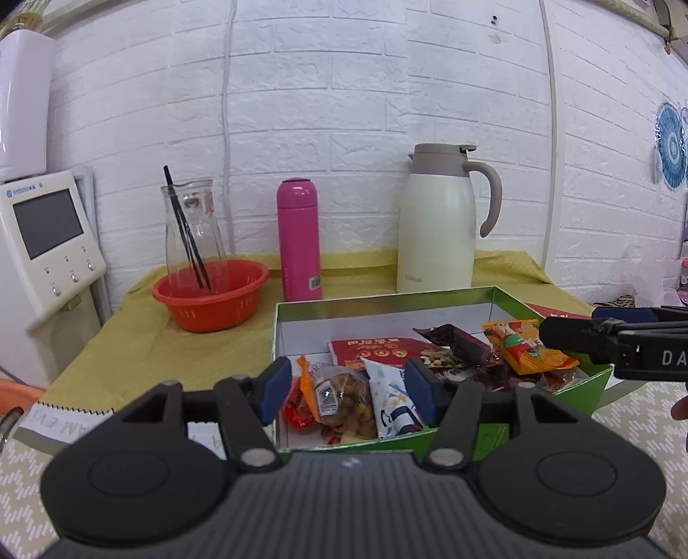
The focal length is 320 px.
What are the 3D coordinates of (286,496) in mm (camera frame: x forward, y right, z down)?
(47, -12, 38)

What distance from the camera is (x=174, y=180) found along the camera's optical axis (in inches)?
19.21

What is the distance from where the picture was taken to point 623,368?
0.103 m

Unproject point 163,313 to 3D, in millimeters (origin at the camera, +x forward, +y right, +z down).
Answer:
(461, -315, 46)

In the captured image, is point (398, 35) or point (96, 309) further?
point (96, 309)

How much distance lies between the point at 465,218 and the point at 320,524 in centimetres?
48.4

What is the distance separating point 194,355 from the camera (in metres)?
0.360

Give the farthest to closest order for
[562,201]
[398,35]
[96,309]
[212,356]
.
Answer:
[562,201] > [96,309] > [398,35] > [212,356]

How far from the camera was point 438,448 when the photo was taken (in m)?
0.063

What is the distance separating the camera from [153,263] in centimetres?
53.0

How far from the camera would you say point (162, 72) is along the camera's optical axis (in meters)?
0.408

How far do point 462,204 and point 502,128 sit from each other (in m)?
0.246

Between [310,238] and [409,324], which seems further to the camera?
[310,238]

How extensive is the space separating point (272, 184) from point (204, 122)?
0.568 ft

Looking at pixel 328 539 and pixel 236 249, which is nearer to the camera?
pixel 328 539

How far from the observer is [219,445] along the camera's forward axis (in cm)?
23.2

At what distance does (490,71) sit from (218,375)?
70.1cm

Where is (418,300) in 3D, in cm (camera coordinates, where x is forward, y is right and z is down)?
(37.8, 7.6, 1.8)

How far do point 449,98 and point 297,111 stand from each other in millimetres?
281

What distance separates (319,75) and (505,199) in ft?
1.436

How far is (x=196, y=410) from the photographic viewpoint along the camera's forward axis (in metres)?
0.085

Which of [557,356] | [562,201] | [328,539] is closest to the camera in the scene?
[328,539]

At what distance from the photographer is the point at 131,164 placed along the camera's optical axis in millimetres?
458
